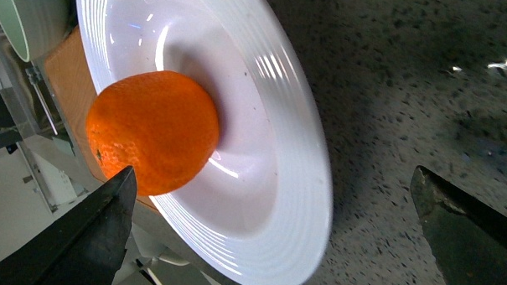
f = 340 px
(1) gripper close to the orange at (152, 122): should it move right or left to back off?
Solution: right
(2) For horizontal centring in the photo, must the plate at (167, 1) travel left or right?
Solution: right
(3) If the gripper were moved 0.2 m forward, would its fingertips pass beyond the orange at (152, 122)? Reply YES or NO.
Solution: YES.
